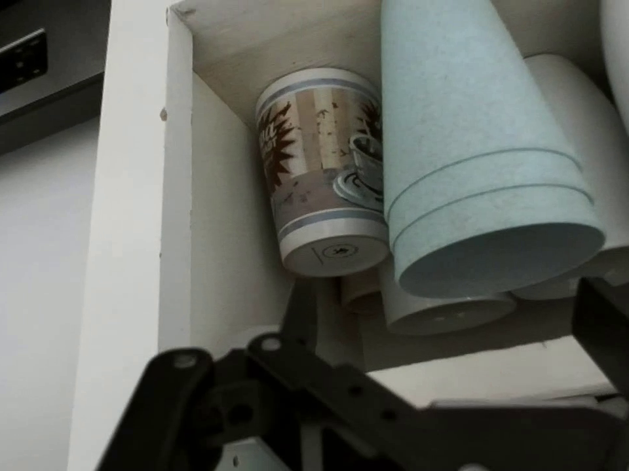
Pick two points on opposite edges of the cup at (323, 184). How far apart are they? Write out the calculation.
Physical span ≈ 13.6 cm
Endpoints: (314, 68), (331, 276)
Span in pixels = sqrt((331 - 314)^2 + (276 - 68)^2) = 209 px
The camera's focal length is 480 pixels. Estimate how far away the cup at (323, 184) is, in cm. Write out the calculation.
Distance from the camera = focal length * physical span / span in pixels = 480 * 13.6 / 209 = 31.2 cm
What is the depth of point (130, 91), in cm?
23.8
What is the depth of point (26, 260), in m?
0.73
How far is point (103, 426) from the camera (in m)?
0.17
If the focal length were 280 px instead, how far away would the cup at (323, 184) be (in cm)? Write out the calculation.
Distance from the camera = focal length * physical span / span in pixels = 280 * 13.6 / 209 = 18.2 cm
